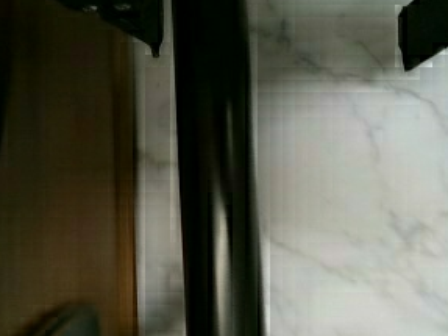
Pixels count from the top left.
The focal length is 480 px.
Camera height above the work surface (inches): 8.2
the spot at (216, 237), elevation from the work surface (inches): 3.3
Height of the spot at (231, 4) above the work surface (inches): 3.2
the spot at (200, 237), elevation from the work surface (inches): 3.3
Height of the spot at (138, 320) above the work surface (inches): 0.0
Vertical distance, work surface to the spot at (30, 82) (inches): 3.6
